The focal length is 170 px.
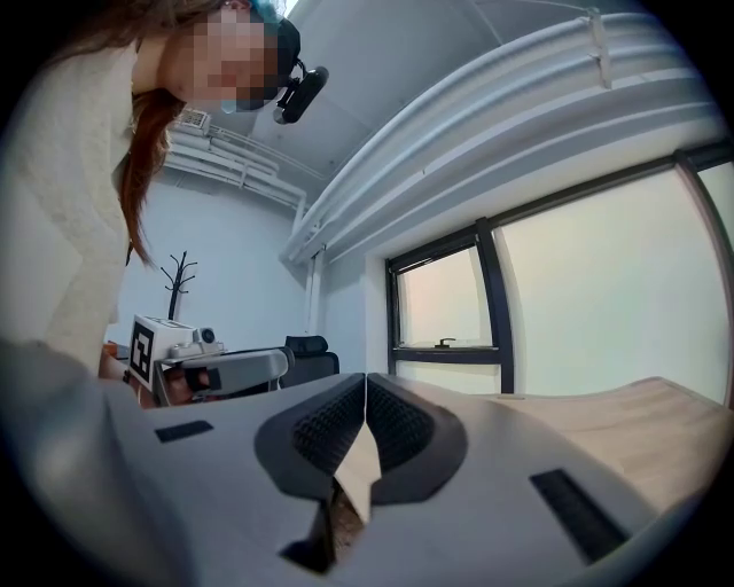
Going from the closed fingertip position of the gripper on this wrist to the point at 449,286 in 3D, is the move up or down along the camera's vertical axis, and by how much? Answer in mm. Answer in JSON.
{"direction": "up", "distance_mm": 64}

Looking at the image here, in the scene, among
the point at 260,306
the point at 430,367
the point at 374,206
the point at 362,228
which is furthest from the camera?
the point at 260,306

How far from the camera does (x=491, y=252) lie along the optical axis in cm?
95.9

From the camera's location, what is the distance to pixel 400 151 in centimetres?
84.7

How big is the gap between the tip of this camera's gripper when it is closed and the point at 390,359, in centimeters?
149.1

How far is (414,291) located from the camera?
1503mm

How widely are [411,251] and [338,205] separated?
29.54 inches

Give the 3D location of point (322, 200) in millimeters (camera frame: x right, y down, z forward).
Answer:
(-322, -642, 1168)

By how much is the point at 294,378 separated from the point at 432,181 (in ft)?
5.419

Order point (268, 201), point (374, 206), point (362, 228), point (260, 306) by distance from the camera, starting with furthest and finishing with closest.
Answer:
1. point (268, 201)
2. point (260, 306)
3. point (362, 228)
4. point (374, 206)

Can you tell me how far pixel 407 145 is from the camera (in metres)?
0.794

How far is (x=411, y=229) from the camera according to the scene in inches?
47.68

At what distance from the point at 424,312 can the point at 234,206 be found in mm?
2511

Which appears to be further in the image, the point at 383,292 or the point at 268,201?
the point at 268,201

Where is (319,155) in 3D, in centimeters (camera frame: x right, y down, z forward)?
(-64.2, -179.1, 196.2)

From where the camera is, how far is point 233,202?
1.750 meters

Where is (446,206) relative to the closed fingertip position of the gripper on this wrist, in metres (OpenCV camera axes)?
(0.520, -0.572, 0.889)

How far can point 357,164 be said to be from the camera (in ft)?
2.935

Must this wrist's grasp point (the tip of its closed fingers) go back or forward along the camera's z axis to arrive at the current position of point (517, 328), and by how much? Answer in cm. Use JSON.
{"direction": "forward", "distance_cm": 72.6}

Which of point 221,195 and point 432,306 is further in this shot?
point 221,195

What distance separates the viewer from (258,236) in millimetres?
1938

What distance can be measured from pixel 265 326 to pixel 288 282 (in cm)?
62.0

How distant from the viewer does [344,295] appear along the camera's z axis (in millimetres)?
1726

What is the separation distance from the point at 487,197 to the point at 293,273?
7.225 ft

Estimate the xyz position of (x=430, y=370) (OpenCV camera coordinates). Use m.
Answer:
(0.496, 0.649, 1.223)

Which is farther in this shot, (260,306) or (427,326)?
(260,306)

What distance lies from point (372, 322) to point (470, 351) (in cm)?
78.0
